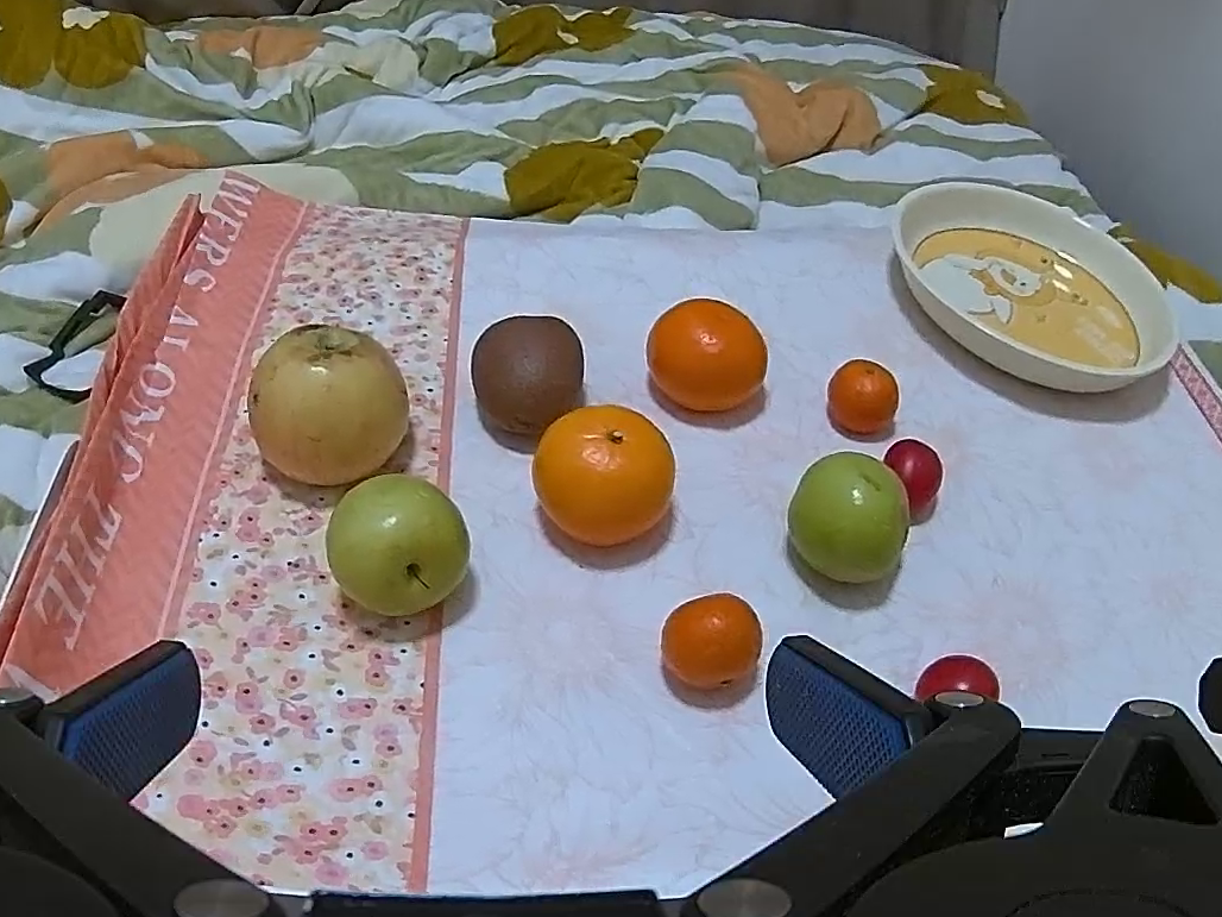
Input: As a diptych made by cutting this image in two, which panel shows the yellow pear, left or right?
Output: left
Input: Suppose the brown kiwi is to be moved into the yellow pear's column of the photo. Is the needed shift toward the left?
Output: yes
